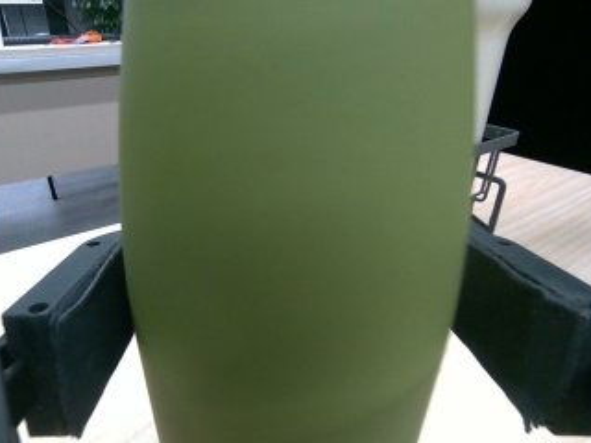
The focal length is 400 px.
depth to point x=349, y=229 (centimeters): 5.7
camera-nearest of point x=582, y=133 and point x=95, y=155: point x=582, y=133
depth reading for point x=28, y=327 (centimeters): 6.0
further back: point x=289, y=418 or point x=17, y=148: point x=17, y=148
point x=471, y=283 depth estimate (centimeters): 9.1
